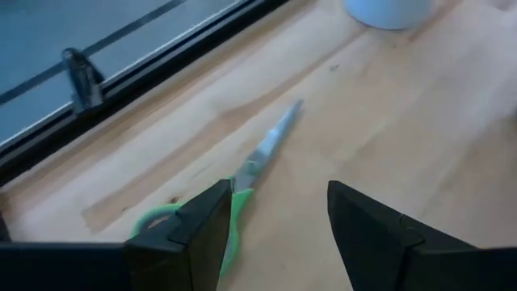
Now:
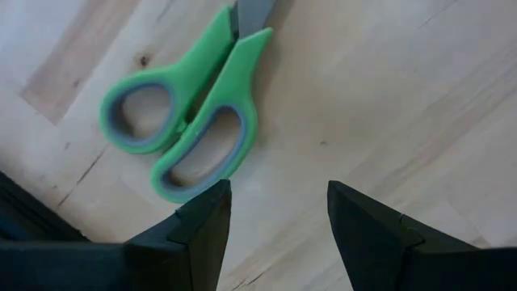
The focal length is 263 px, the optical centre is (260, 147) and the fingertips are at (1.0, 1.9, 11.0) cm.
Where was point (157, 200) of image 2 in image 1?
out of view
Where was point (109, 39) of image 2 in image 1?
[157, 185]
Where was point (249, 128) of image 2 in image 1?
[233, 244]
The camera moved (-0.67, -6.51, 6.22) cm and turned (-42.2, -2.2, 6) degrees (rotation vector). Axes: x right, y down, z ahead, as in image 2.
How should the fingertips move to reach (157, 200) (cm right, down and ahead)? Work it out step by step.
In image 1: out of view, so can't triangulate
Estimated depth ~ 16.3 cm
Right of the camera = (x - centre x) * depth / focal length = (157 - 260) * 16.3 / 263 = -6.4 cm
Down from the camera = (y - centre y) * depth / focal length = (200 - 147) * 16.3 / 263 = 3.3 cm
Offset = (right, down, depth) - fingertips = (-6.4, 3.3, 16.3) - (1.0, 1.9, 11.0) = (-7.4, 1.4, 5.3) cm
If I closed now, would that point be between the fingertips? no
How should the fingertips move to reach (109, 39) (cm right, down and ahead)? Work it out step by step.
In image 1: (157, 185)
Lens distortion: small
Corrected for the turn = (157, 185) rotated by (42.2, 2.2, -6) degrees = (146, -15)
Disparity in y = -15 - 39 = -54 px
Pixels from centre = -15 - 147 = -162 px
Depth = (focal length * move down - pixels from centre * move ahead) / disparity = (263 * (-6.51) - (-162) * 6.22) / (-54) = (-1712.13 - (-1007.64)) / (-54) = -704.49 / (-54) = 13.0 cm
Right of the camera ~ -7.6 cm
Down from the camera ~ -5.5 cm
Offset = (right, down, depth) - fingertips = (-7.6, -5.5, 13.0) - (1.0, 1.9, 11.0) = (-8.6, -7.4, 2.0) cm
If I closed now, would that point be between the fingertips? no
